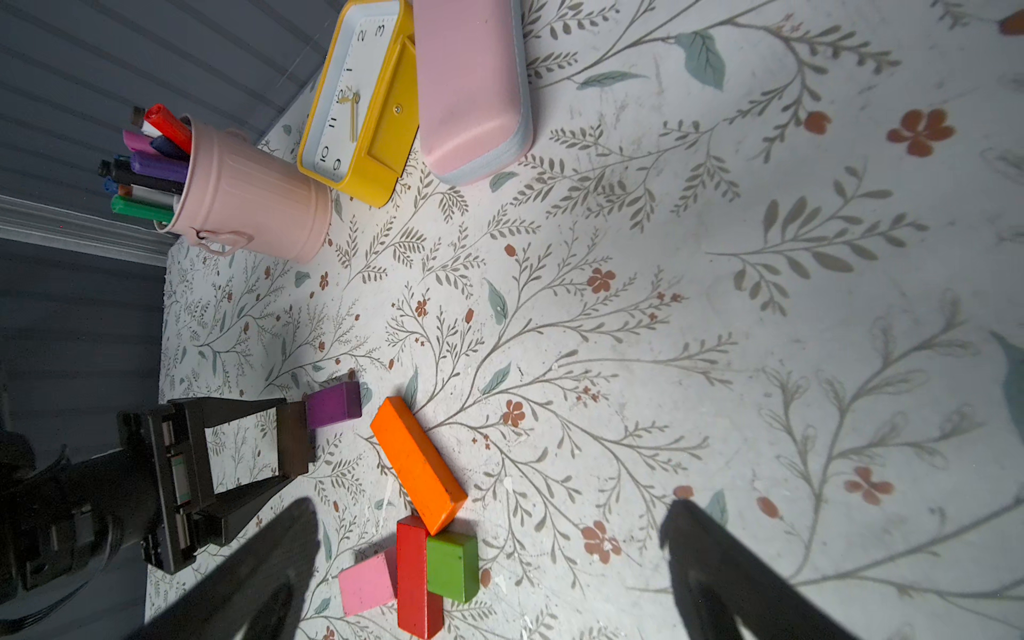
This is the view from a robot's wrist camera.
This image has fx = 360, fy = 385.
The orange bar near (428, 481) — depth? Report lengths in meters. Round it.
0.23

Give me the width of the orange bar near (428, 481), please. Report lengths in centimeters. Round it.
3

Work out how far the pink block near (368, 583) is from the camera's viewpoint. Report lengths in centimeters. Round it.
25

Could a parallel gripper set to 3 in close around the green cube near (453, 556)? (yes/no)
Yes.

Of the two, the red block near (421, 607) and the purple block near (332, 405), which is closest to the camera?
red block

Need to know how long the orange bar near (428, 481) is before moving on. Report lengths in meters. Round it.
0.09

